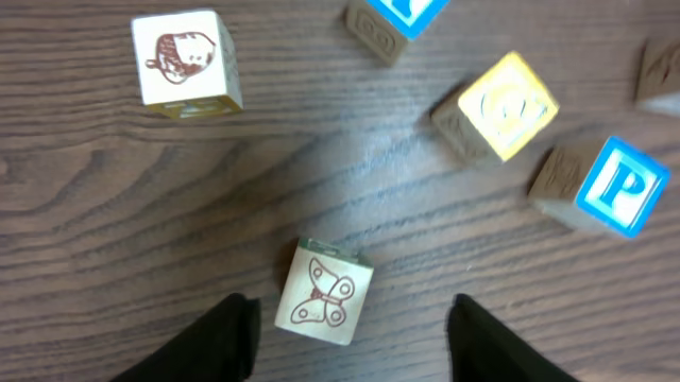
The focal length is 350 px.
How far away does the yellow cube located at x=510, y=101 sit from the point where this was shot?
A. 23.4cm
B. 7.0cm
C. 3.9cm
D. 12.8cm
D. 12.8cm

What's the distance to the butterfly cube located at x=323, y=294 from the camera position?
A. 6.0cm
B. 54.3cm
C. 26.1cm
D. 12.5cm
D. 12.5cm

What is the Euclidean distance between the yellow cube located at x=510, y=101 and the acorn cube located at x=183, y=58?
A. 2.5cm
B. 12.0cm
C. 1.1cm
D. 5.5cm
B. 12.0cm

Any idea how wide the yellow cube located at x=510, y=101 is?
A. 1.9cm
B. 3.0cm
B. 3.0cm

I want to know how far the acorn cube located at x=183, y=58 is from the camera.
A. 21.8cm
B. 12.0cm
C. 39.5cm
D. 71.6cm
B. 12.0cm

